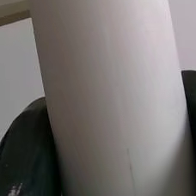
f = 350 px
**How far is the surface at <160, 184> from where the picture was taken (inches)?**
2.7 inches.

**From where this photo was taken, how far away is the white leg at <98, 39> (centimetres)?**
6.7 centimetres.

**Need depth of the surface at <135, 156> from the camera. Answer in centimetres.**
6.7 centimetres.

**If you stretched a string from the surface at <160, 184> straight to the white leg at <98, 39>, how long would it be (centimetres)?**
3.0 centimetres.

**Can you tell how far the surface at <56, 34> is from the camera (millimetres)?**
69 millimetres.

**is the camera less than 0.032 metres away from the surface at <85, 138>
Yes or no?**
No.

